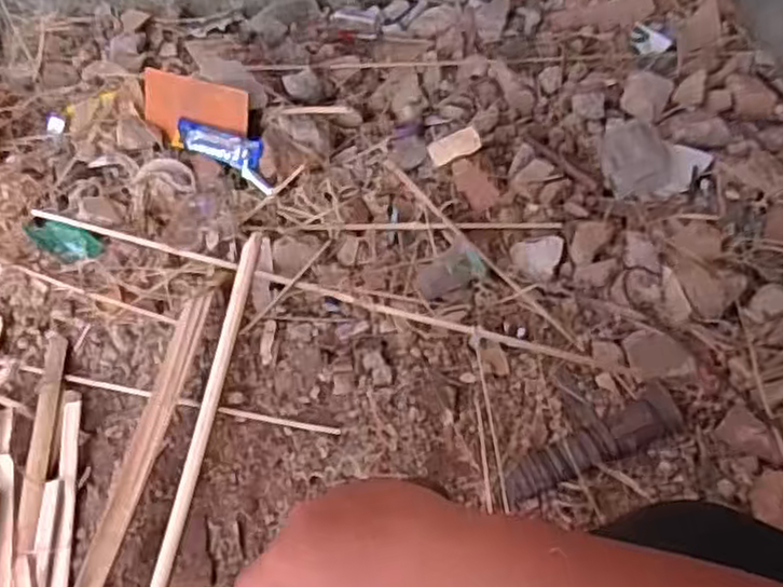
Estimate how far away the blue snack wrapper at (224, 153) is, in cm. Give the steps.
Endpoints: (178, 135), (274, 188)
Physical size ~ 16.7 cm
Size in pixels = sqrt((274 - 178)**2 + (188 - 135)**2) = 110 px
Focal length ~ 770 px
Distance = focal length * physical size / size in pixels = 770 * 16.7 / 110 = 116.9 cm
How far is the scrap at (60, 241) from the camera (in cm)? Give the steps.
Endpoints: (25, 228), (102, 253)
Physical size ~ 11.9 cm
Size in pixels = sqrt((102 - 25)**2 + (253 - 228)**2) = 81 px
Distance = focal length * physical size / size in pixels = 770 * 11.9 / 81 = 113.1 cm
